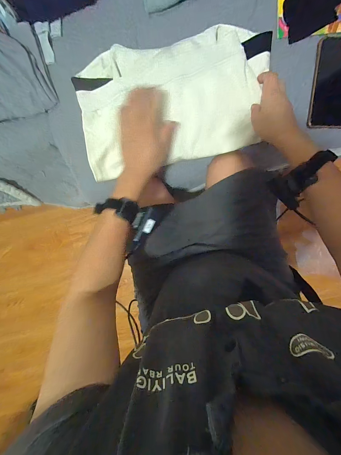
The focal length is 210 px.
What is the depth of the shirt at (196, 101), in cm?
42.7
